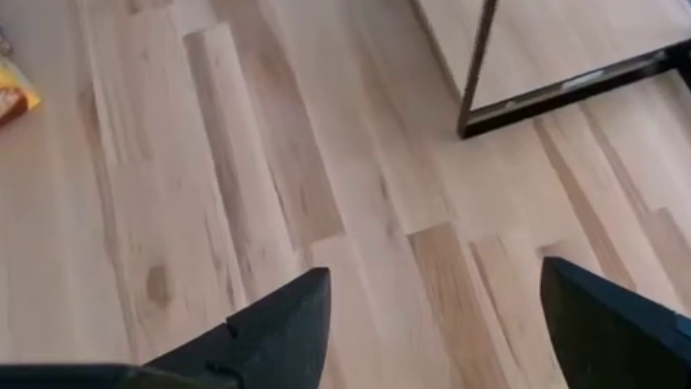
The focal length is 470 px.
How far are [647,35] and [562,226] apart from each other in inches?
6.43

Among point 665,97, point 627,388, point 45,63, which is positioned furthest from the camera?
point 45,63

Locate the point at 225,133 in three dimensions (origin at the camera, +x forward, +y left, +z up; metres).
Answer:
(0.413, 0.102, 0.052)

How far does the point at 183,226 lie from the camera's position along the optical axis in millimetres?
392

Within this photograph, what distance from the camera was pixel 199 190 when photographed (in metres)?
0.400

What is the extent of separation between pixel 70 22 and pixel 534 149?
447 mm

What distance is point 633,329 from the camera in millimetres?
66

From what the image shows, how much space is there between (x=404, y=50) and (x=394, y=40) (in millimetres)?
14

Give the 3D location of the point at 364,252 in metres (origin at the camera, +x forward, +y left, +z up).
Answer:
(0.366, -0.016, -0.045)

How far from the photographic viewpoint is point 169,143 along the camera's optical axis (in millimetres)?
417

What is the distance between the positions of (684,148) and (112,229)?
0.475m

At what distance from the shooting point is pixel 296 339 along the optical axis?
3.11 inches

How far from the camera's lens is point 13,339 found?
1.252 feet

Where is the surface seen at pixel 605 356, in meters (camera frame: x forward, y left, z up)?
(0.074, -0.044, -0.027)

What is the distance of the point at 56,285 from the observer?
15.38 inches

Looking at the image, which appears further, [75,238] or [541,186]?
[75,238]

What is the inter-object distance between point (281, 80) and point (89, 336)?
25.6 cm

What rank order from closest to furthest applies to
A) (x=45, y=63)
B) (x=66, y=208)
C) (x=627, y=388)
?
(x=627, y=388), (x=66, y=208), (x=45, y=63)

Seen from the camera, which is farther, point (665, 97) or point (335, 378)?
point (665, 97)

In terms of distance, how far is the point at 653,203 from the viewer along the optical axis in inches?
13.59

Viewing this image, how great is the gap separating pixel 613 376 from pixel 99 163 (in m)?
0.433

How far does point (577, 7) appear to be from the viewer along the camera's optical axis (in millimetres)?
354

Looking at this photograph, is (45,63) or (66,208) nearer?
(66,208)
